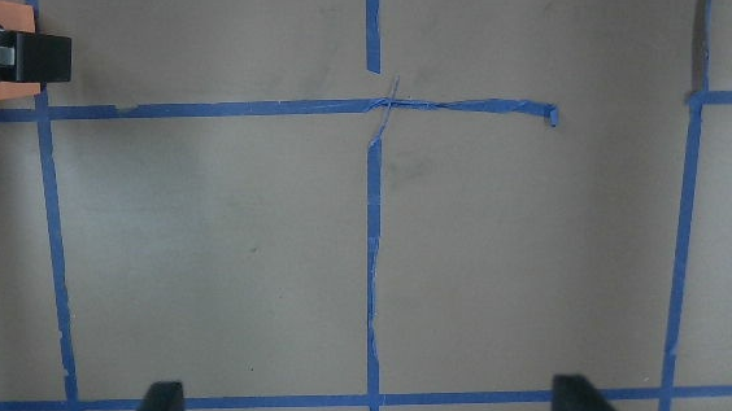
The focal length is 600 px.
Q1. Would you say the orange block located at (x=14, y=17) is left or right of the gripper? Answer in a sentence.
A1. With the gripper as reference, the orange block located at (x=14, y=17) sits to the left.

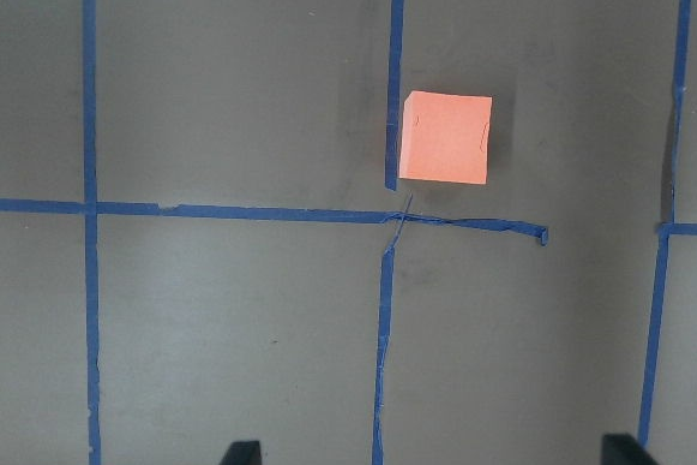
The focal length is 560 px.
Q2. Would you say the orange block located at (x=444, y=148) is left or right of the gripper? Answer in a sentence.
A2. With the gripper as reference, the orange block located at (x=444, y=148) sits to the right.

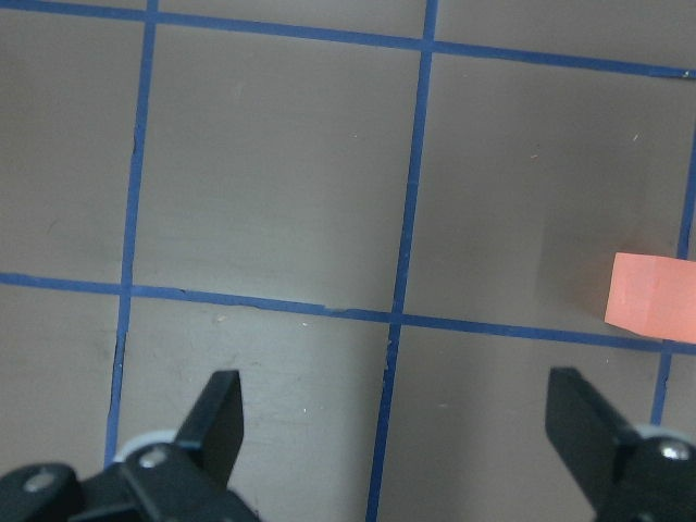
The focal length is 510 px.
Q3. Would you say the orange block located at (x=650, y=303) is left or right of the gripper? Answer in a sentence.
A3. With the gripper as reference, the orange block located at (x=650, y=303) sits to the right.

